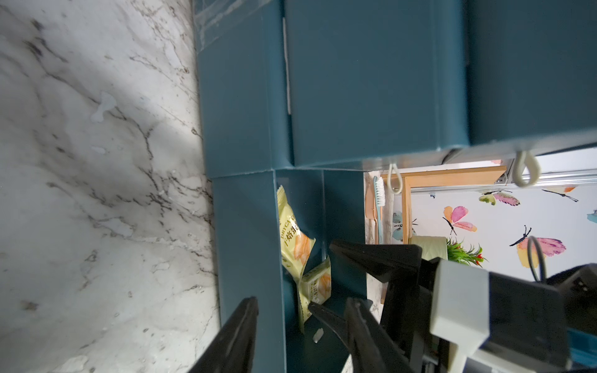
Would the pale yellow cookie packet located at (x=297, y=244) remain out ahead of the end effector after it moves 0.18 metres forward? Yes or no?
no

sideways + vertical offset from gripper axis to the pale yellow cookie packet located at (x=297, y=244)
left by 0.004 metres / down by 0.048 metres

